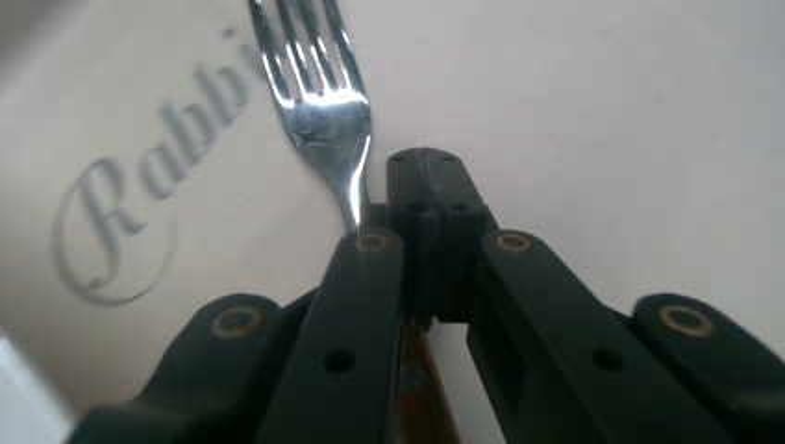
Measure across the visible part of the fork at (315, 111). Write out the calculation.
Physical size ≈ 2.4 cm
Edge pixels: (282, 121), (365, 96)
Size in pixels = √((365 − 282)² + (121 − 96)²) = 87 px
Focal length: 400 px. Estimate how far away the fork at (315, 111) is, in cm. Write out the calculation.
Depth = focal length × physical size / size in pixels = 400 × 2.4 / 87 = 11.0 cm
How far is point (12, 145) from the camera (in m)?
0.10
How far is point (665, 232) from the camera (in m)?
0.12
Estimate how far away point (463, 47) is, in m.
0.12
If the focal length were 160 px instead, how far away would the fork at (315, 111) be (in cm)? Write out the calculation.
Depth = focal length × physical size / size in pixels = 160 × 2.4 / 87 = 4.4 cm
